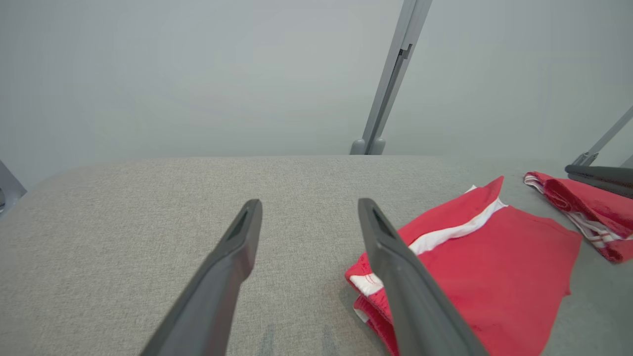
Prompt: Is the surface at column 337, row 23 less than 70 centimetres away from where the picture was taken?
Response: yep

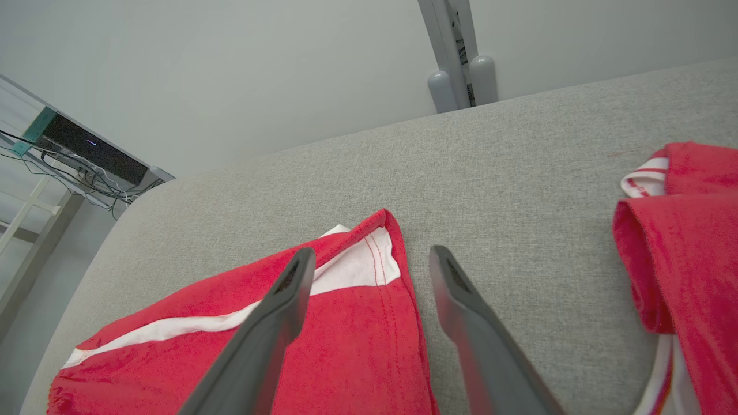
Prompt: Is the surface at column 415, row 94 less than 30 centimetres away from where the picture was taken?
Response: nope

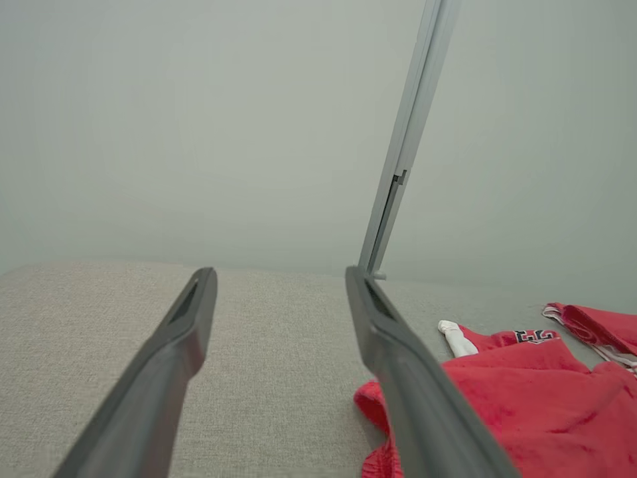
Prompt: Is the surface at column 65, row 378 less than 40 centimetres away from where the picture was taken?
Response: yep

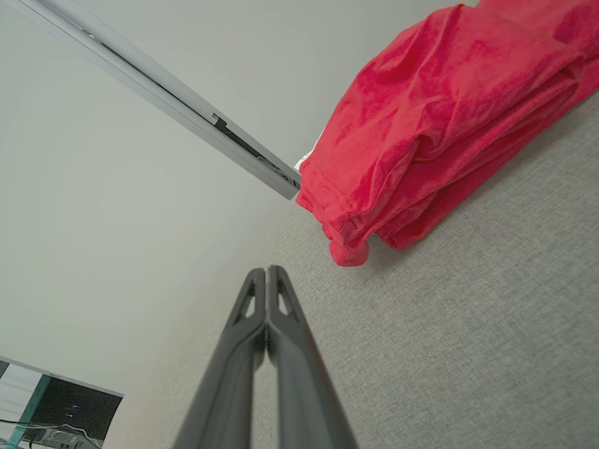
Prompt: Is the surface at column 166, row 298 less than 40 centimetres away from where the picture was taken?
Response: nope

